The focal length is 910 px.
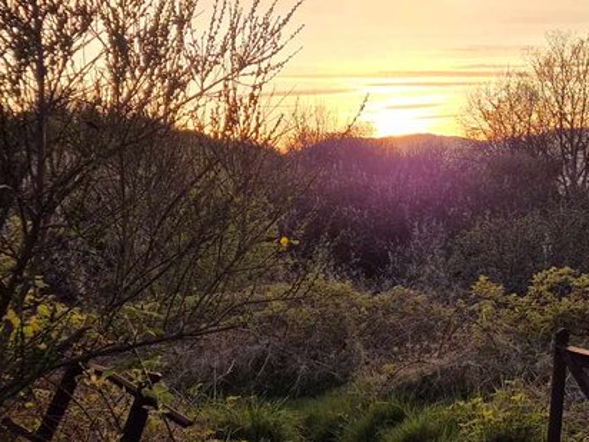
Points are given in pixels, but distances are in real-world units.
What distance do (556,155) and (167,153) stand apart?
48.8ft

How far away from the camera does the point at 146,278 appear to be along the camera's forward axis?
431 centimetres

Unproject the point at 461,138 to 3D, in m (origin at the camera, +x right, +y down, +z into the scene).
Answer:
(3.50, -1.75, 18.89)

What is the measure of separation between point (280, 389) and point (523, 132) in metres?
11.4

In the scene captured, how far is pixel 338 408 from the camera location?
767cm

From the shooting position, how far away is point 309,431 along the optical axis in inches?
293

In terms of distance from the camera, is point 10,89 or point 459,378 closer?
point 10,89

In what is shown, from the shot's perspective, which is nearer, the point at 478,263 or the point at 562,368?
the point at 562,368

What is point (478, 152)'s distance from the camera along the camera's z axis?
58.6 feet

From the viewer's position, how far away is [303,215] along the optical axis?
14.6 meters

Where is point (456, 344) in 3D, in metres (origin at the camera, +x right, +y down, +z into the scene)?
(1.62, 1.23, 8.93)

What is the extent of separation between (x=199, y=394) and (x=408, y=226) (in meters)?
8.84

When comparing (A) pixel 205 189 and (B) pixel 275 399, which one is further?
(B) pixel 275 399

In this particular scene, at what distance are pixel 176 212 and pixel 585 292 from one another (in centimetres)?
453

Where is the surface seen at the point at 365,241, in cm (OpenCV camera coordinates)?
(130, 36, 1640)

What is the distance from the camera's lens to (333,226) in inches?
633

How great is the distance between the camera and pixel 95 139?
12.7 feet

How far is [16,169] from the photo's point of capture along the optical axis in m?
3.71

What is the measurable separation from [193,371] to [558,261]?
18.1 feet

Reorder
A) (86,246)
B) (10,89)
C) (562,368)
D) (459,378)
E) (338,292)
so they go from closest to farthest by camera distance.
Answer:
(562,368)
(10,89)
(86,246)
(459,378)
(338,292)

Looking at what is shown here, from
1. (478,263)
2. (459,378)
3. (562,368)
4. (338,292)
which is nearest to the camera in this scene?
(562,368)

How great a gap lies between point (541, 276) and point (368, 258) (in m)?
8.14

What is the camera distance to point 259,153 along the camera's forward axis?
482 cm
